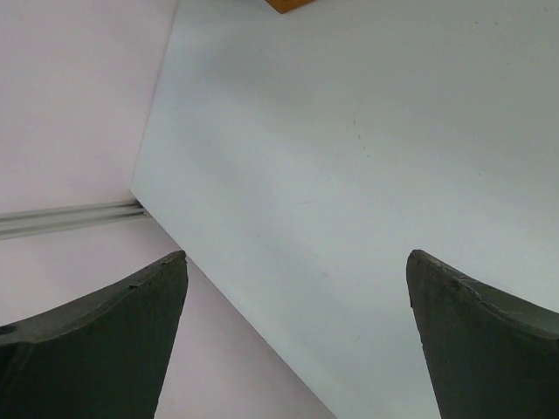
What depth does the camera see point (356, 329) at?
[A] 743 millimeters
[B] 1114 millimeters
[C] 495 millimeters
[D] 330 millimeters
[C] 495 millimeters
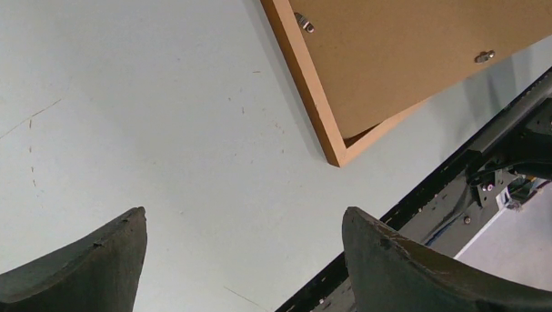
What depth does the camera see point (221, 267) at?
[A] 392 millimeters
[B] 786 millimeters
[A] 392 millimeters
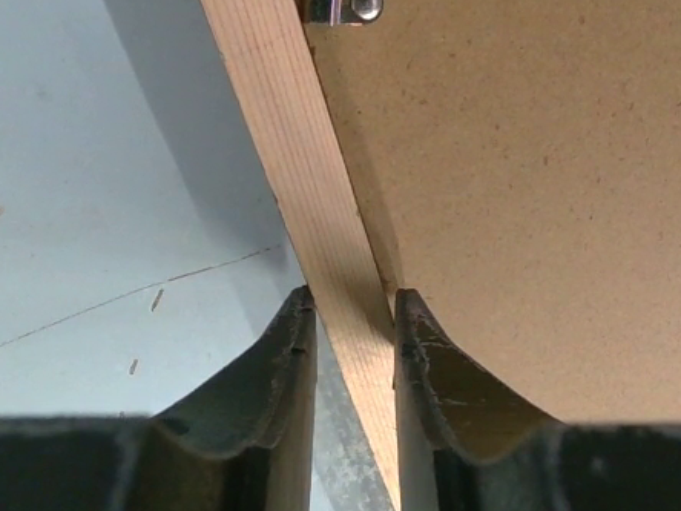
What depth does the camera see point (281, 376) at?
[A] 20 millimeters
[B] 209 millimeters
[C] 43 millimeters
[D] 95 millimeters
[D] 95 millimeters
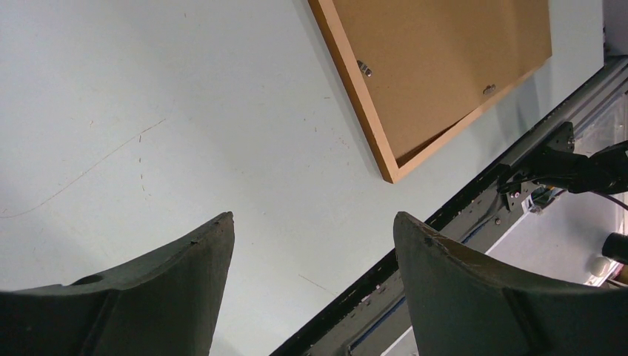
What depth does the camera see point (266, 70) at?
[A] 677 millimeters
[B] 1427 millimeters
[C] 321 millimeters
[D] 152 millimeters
[C] 321 millimeters
